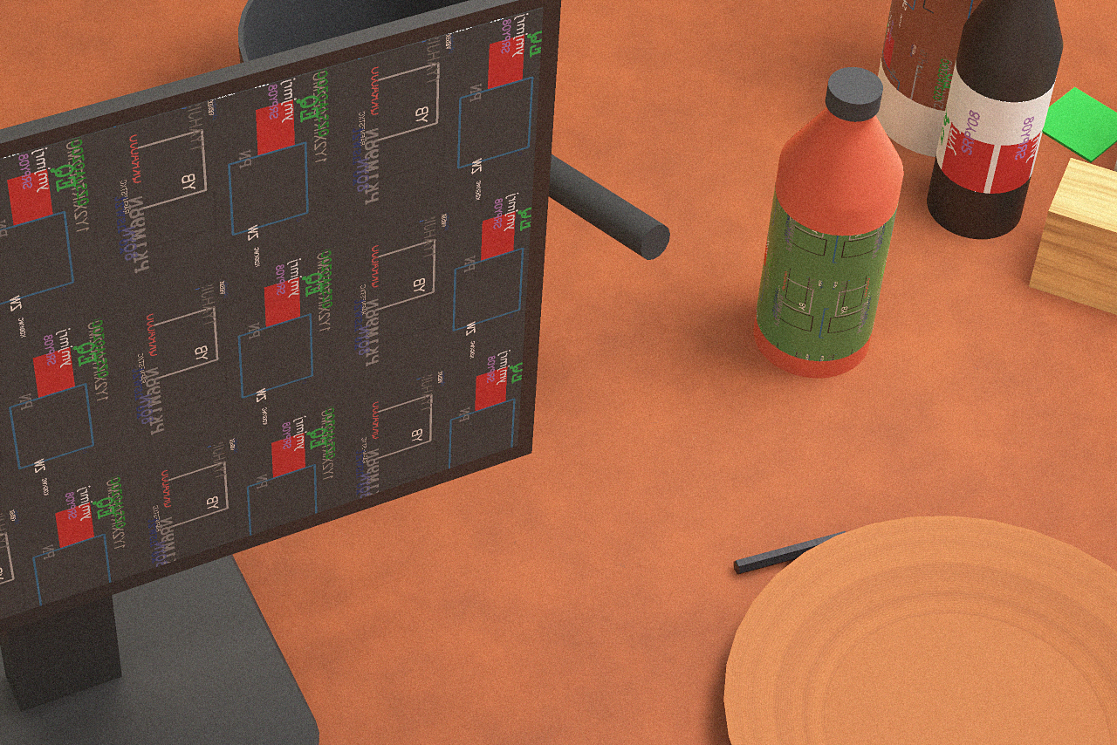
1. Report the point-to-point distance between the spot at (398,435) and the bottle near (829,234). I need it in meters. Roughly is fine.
approx 0.3 m
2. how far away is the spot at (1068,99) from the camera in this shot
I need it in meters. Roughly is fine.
Looks like 1.8 m.
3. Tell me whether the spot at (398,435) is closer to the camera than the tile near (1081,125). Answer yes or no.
Yes.
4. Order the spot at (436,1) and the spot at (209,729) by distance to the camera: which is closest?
The spot at (209,729) is in front.
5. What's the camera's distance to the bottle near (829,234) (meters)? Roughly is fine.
Somewhere near 1.5 m.
